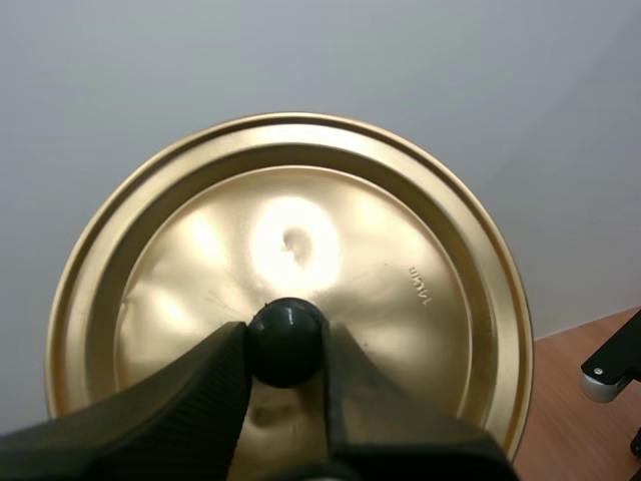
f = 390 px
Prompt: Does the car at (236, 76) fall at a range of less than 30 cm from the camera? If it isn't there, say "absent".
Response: absent

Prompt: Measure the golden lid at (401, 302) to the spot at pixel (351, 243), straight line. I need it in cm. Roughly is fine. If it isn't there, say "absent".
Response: Roughly 3 cm.

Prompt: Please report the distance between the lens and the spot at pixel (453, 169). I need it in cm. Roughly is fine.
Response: Roughly 43 cm.

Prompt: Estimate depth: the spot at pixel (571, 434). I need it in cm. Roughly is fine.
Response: Roughly 44 cm.

